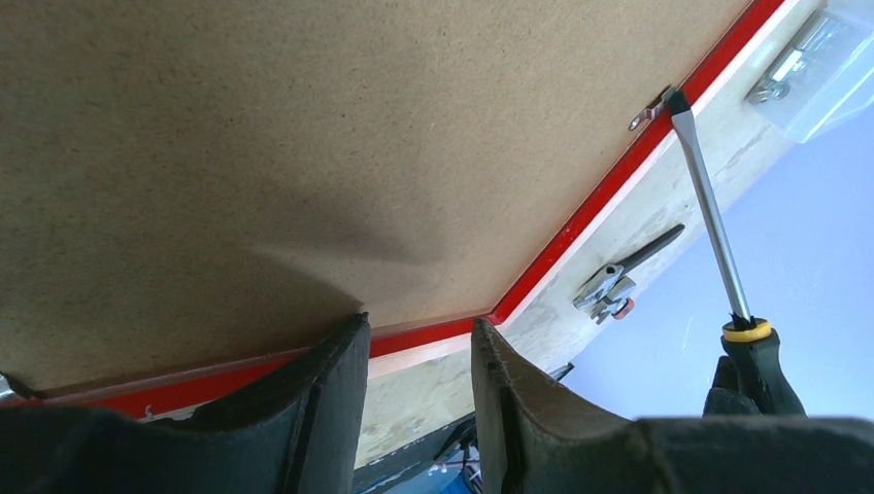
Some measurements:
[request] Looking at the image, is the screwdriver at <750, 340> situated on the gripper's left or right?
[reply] right
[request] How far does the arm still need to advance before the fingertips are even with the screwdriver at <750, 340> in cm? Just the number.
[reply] 0.7
